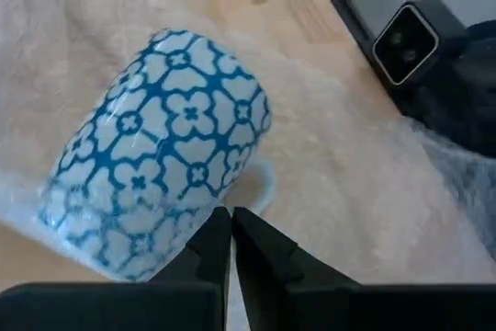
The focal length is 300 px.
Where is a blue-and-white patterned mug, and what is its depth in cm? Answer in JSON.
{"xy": [160, 148], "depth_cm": 11.8}
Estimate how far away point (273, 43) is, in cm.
25.6
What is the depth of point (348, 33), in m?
0.265
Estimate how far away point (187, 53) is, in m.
0.126
